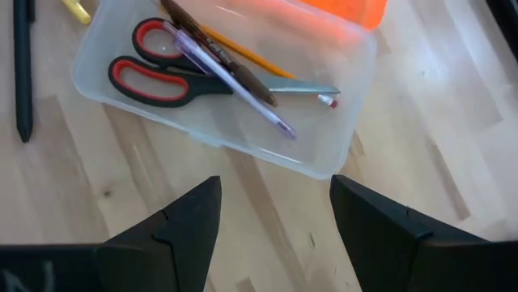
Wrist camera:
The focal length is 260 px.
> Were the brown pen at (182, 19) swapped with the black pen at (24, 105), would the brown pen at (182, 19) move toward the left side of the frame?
yes
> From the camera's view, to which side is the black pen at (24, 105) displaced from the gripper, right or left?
left
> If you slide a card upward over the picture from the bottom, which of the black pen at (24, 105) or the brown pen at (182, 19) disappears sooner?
the black pen
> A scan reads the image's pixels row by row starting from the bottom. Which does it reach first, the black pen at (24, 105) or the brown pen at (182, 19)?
the black pen
